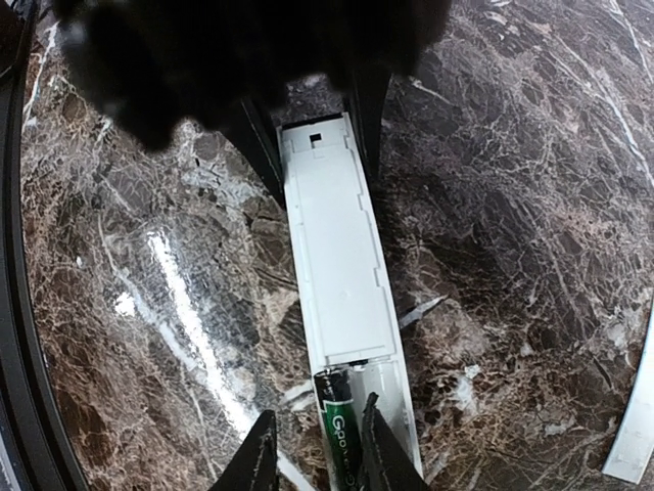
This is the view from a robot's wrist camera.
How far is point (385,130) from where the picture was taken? Roughly 6 in.
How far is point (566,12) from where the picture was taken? Roughly 7 in.
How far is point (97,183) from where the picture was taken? Roughly 6 in.
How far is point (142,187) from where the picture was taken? Roughly 6 in.
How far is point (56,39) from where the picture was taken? Roughly 9 in.
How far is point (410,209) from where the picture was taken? Roughly 6 in.
